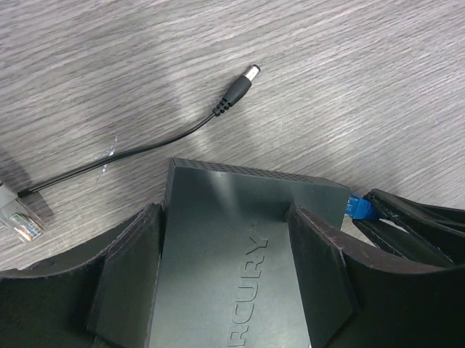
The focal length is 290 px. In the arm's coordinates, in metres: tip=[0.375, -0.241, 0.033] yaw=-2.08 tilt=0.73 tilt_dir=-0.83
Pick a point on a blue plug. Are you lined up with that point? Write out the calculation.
Blue plug: pixel (357, 207)
Going straight down, the gripper lands at: (226, 210)
Offset right in the image ≈ 0.082 m
Offset up in the image ≈ -0.005 m
Image right, in the arm's axes = (cos(yaw), sin(yaw)) = (cos(-2.08), sin(-2.08)) = (-0.487, -0.873)
Image up, in the arm's axes = (-sin(yaw), cos(yaw)) = (0.873, -0.487)
Move = offset right × image right + offset up × image up = 0.082 × (-0.487, -0.873) + (-0.005) × (0.873, -0.487) = (-0.044, -0.069) m
New position = tip + move = (0.375, -0.241) + (-0.044, -0.069) = (0.331, -0.310) m
Distance to move = √((-0.044)² + (-0.069)²) = 0.082 m
Lined up (within 0.02 m)? 0.082 ≥ 0.02, so no
